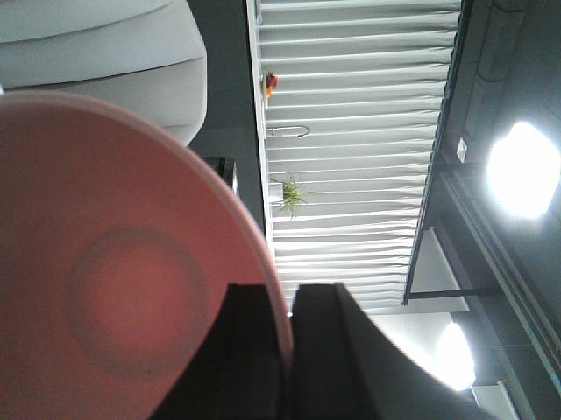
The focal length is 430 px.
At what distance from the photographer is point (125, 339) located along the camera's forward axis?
0.164m

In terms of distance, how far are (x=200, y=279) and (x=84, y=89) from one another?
0.968m

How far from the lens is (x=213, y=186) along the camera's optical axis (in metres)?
0.107

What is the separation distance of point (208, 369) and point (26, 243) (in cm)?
10.9

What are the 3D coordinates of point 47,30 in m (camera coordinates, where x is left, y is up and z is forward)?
(0.451, 0.333, 0.852)

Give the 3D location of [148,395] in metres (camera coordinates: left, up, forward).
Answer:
(0.047, -0.071, 0.158)

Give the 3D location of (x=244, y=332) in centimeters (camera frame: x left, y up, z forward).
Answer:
(0.7, -2.7, 8.9)

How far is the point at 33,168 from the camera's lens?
0.451ft

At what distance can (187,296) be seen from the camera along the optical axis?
0.161m

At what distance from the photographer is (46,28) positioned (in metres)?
0.847

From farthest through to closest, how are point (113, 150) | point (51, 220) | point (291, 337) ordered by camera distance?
1. point (51, 220)
2. point (113, 150)
3. point (291, 337)

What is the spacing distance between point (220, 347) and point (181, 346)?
0.083 m

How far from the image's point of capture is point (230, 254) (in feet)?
0.473

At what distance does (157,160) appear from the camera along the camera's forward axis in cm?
13.4

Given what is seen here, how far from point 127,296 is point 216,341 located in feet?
0.294

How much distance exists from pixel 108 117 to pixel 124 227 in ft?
0.173

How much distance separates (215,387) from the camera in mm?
75

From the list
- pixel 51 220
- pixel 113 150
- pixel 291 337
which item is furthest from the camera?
pixel 51 220

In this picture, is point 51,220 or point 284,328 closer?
point 284,328

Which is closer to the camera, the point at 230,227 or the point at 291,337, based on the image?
the point at 291,337

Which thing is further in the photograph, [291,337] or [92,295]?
[92,295]

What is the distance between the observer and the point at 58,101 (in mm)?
115
